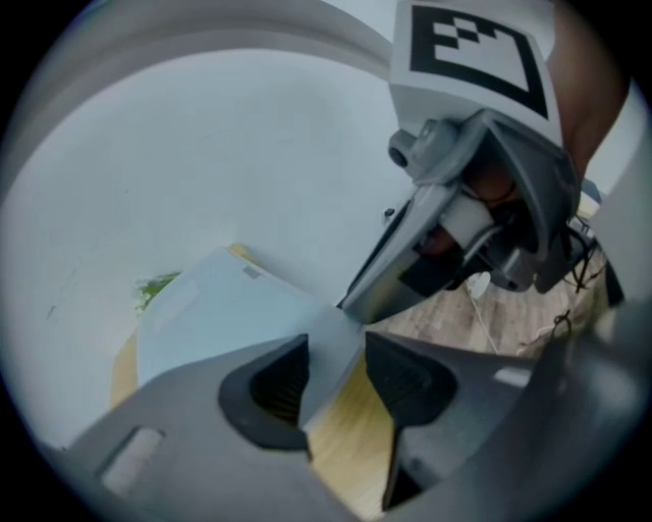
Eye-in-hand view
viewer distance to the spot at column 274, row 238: 510 mm.
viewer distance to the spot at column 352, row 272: 978 mm.
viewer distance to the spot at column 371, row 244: 1040 mm.
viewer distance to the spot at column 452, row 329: 1078 mm.
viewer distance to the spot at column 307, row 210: 572 mm.
